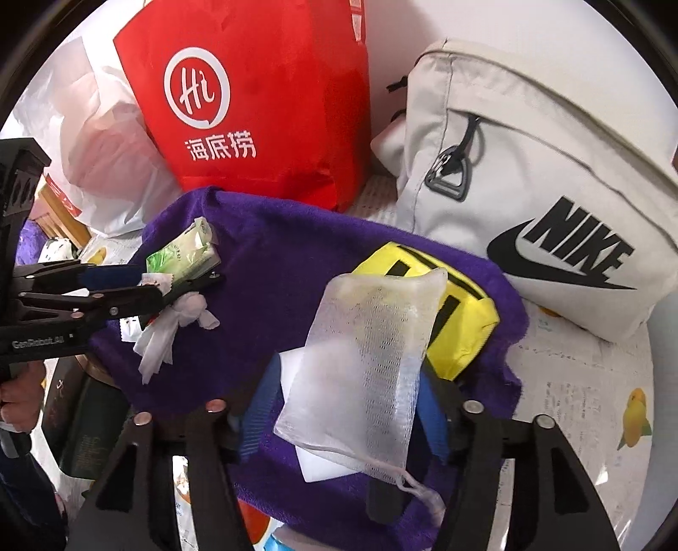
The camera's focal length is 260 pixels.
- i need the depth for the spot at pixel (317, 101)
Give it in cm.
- Roughly 14.7 centimetres from the viewpoint.
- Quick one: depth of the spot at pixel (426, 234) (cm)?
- Close to 19.5 centimetres.
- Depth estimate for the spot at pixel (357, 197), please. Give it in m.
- Roughly 0.270 metres.
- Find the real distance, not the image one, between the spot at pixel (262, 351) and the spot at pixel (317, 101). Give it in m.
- It's about 0.185 metres.
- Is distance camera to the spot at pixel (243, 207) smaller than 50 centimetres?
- Yep
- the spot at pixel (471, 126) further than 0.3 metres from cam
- Nope
